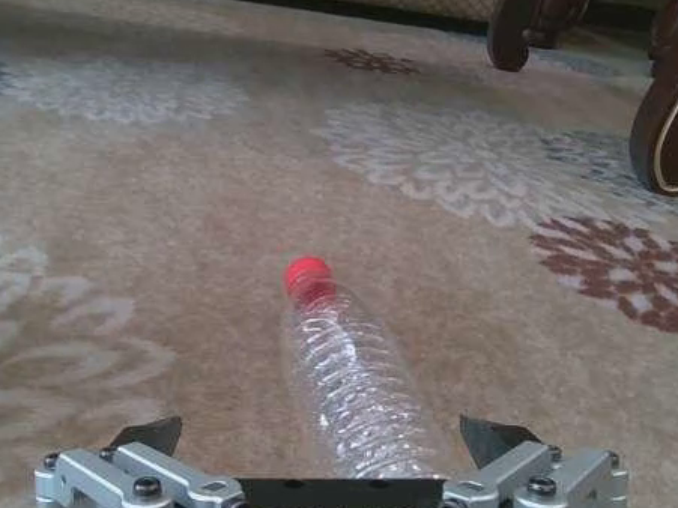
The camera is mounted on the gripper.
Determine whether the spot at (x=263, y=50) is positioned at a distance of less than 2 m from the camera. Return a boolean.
true
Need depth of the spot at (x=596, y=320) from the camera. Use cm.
47.4 cm
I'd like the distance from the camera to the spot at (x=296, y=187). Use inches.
23.8 in
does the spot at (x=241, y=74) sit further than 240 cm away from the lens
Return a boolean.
false
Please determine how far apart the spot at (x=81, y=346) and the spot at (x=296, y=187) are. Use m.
0.311 m
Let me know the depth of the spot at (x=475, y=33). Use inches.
71.9 in
